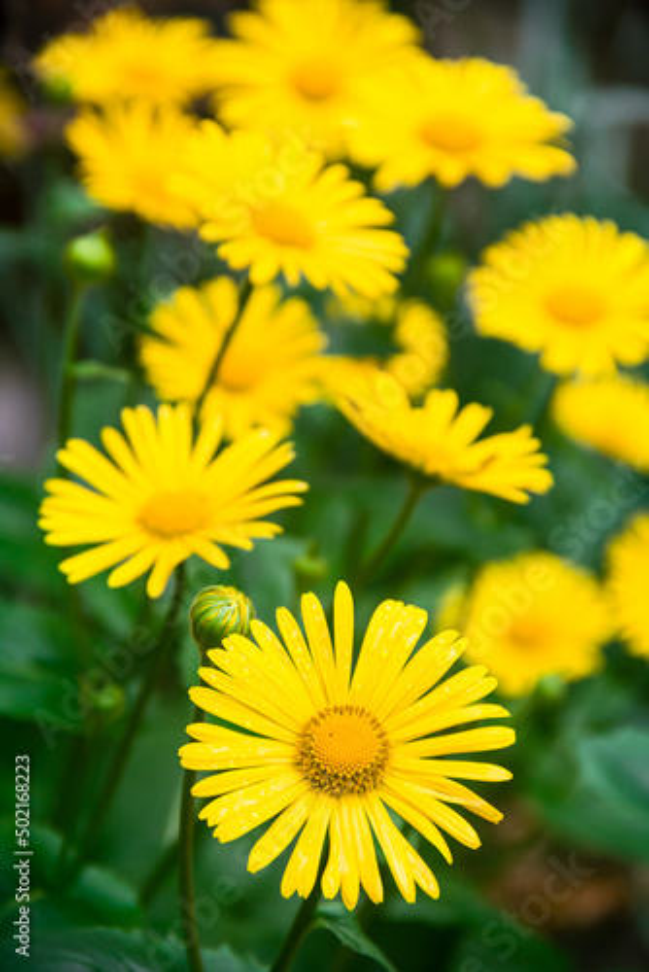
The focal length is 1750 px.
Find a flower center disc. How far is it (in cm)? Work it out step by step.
Pixel: (342, 751)
Endpoints: (300, 741), (385, 761)
Apparent size = √((385 − 300)² + (761 − 741)²) = 87 px
Real size ≈ 1.5 cm
Distance from the camera = focal length × real size ÷ apparent size = 1750 × 1.5 ÷ 87 = 30.2 cm
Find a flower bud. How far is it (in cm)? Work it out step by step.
Pixel: (218, 615)
Endpoints: (193, 632), (245, 597)
Apparent size = √((245 − 193)² + (632 − 597)²) = 63 px
Real size ≈ 1.1 cm
Distance from the camera = focal length × real size ÷ apparent size = 1750 × 1.1 ÷ 63 = 30.6 cm
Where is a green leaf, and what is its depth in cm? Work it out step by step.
Pixel: (100, 372)
Endpoints: (70, 368), (131, 378)
Apparent size = √((131 − 70)² + (378 − 368)²) = 62 px
Real size ≈ 1.3 cm
Distance from the camera = focal length × real size ÷ apparent size = 1750 × 1.3 ÷ 62 = 36.7 cm
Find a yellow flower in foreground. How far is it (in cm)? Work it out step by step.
Pixel: (344, 747)
Endpoints: (189, 728), (508, 778)
Apparent size = √((508 − 189)² + (778 − 728)²) = 323 px
Real size ≈ 5.5 cm
Distance from the camera = focal length × real size ÷ apparent size = 1750 × 5.5 ÷ 323 = 29.8 cm
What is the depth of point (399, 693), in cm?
31.0
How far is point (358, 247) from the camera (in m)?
0.399
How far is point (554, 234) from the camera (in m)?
0.483
